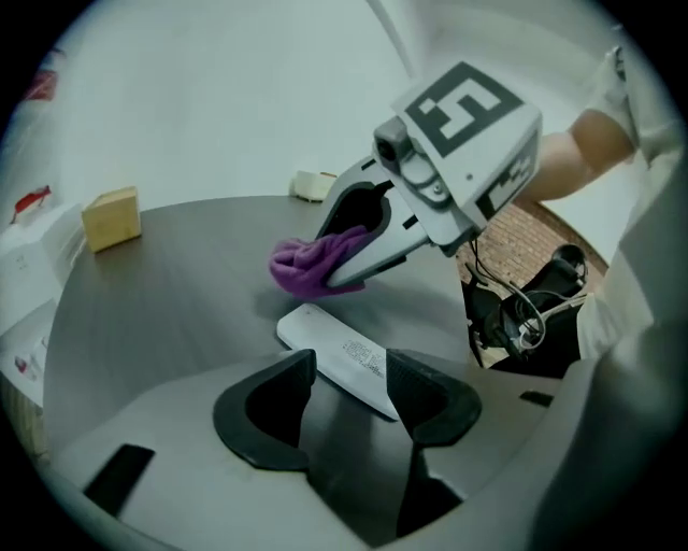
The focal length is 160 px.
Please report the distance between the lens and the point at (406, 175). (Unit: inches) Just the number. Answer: 3.6
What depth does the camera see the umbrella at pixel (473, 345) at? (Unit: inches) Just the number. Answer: Not in the image.
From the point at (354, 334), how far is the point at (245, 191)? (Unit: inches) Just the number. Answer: 27.5
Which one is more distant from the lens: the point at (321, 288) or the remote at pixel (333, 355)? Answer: point at (321, 288)
